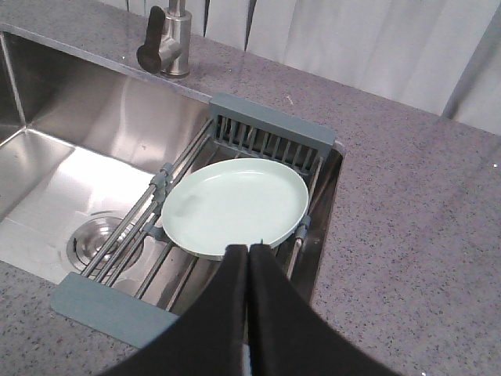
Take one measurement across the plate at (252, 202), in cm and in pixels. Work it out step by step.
Actual span ≈ 17.7 cm
Edge pixels: (163, 224), (307, 189)
Span in pixels = sqrt((307 - 163)^2 + (224 - 189)^2) = 148 px
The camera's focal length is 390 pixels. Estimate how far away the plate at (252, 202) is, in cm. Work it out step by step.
Distance from the camera = focal length * actual span / span in pixels = 390 * 17.7 / 148 = 46.6 cm
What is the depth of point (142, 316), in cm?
31.9
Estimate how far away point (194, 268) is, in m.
0.46
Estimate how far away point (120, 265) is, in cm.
41.3
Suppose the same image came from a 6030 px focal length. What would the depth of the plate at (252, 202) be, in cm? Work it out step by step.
Distance from the camera = focal length * actual span / span in pixels = 6030 * 17.7 / 148 = 721.2 cm
